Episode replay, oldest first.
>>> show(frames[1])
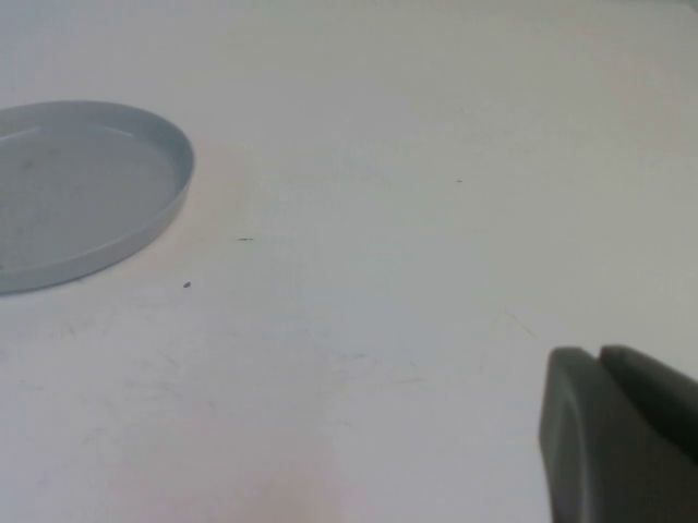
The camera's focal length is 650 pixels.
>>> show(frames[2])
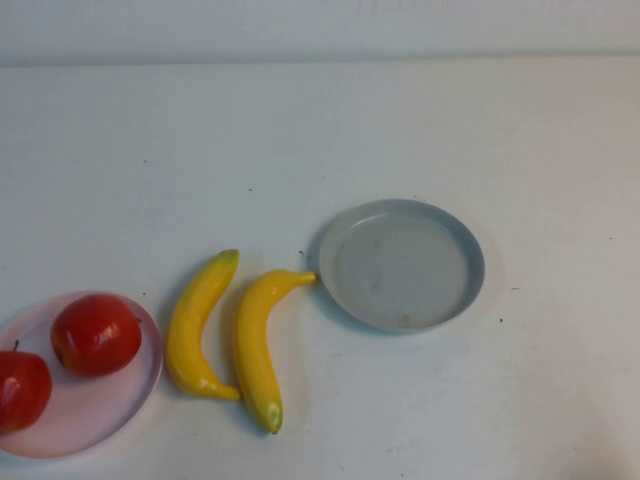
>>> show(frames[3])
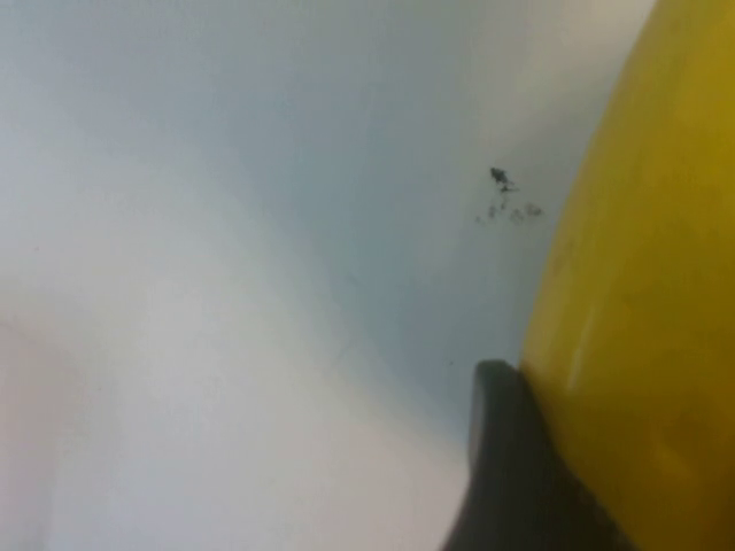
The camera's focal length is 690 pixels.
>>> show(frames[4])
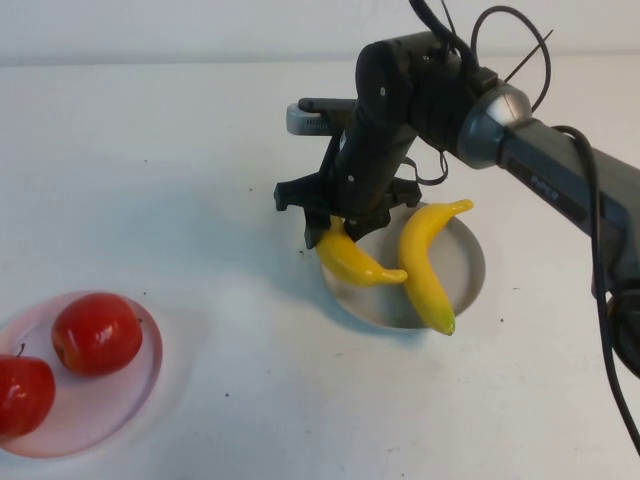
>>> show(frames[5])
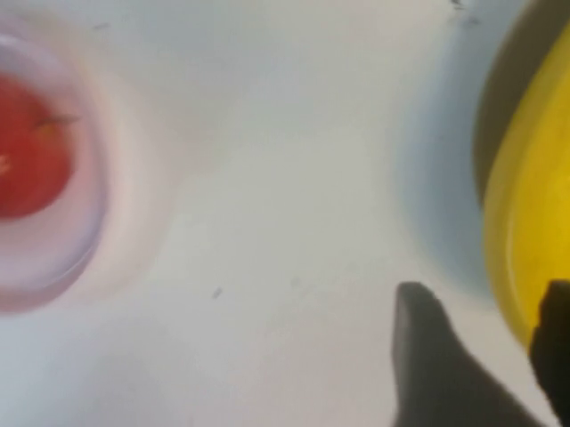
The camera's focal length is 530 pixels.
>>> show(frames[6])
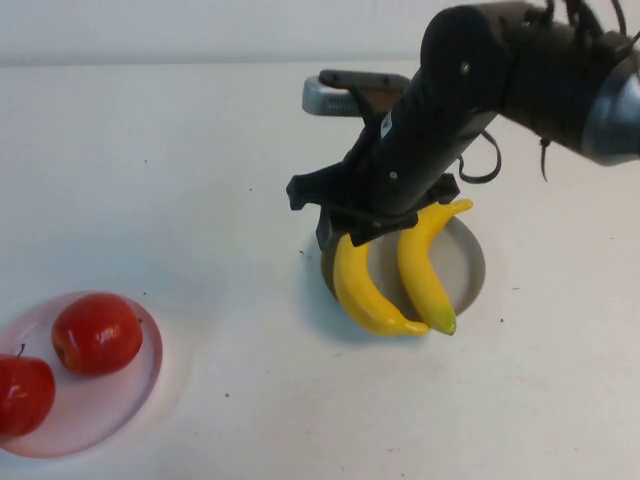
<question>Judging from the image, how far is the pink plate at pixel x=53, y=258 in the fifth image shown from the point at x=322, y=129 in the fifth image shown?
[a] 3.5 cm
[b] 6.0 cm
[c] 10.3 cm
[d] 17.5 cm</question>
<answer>d</answer>
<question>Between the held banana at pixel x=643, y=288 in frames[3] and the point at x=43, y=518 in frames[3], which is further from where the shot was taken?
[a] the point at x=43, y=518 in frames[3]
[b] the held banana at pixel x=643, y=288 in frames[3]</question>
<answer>a</answer>
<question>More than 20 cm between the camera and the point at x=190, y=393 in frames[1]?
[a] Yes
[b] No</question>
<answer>a</answer>
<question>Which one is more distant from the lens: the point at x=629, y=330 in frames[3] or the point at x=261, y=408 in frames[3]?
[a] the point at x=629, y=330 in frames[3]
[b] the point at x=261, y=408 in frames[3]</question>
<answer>b</answer>
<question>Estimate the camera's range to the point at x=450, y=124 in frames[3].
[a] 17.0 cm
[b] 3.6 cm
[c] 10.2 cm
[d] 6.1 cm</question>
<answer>a</answer>
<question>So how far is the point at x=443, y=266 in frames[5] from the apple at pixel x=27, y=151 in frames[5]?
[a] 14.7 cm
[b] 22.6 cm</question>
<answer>b</answer>
